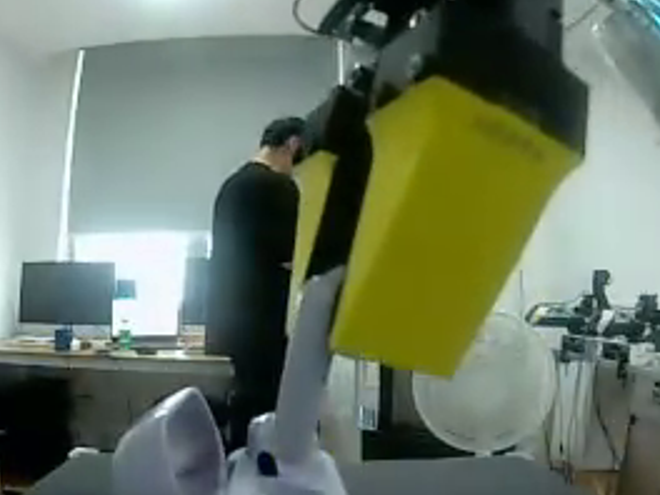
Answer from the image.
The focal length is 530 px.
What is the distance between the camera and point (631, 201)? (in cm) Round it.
280 centimetres

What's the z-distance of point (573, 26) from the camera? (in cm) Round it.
262 centimetres

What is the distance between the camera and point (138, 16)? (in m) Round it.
2.60 metres

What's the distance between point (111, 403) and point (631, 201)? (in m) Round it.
3.06 metres

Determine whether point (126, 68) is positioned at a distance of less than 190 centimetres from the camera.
No

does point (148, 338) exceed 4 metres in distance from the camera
No

